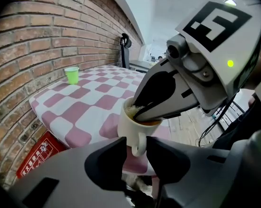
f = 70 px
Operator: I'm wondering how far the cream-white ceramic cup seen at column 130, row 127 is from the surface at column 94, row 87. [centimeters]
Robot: 30.7
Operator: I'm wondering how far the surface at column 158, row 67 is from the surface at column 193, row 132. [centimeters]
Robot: 183.0
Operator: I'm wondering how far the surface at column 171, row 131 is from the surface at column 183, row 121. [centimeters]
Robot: 57.5
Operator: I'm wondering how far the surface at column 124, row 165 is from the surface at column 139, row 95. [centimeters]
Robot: 15.1
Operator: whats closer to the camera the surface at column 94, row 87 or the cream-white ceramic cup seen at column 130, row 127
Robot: cream-white ceramic cup seen at column 130, row 127
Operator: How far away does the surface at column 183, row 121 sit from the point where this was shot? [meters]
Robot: 1.417
